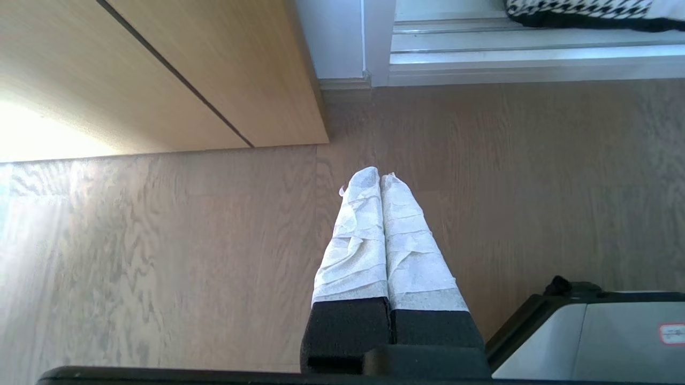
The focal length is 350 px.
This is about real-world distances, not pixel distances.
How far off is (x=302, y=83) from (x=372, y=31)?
0.16 metres

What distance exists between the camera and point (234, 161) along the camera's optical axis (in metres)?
0.71

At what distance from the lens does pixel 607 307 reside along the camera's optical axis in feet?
1.37

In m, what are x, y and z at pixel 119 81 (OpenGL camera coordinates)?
(-0.278, 0.145, -0.431)

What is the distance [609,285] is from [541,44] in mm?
461

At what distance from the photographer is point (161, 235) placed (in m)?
0.69

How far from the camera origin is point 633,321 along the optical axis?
16.43 inches

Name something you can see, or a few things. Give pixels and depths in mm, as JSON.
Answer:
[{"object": "wood cabinet", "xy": [187, 64], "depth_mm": 403}, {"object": "floor", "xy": [160, 257], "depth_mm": 682}]

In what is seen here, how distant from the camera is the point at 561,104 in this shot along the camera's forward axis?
0.69 m

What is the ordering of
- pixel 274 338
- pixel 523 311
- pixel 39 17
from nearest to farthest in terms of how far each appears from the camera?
pixel 39 17, pixel 523 311, pixel 274 338

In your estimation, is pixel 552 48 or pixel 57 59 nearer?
pixel 57 59

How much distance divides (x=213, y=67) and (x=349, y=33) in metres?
0.23

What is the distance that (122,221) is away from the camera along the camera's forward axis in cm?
70.1

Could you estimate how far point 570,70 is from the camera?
66.7cm

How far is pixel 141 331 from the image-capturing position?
0.65 m

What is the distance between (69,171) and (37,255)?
0.18m

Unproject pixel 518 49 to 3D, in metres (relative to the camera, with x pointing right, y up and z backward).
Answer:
(0.330, 0.278, -0.644)

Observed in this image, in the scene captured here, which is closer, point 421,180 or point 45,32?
point 45,32
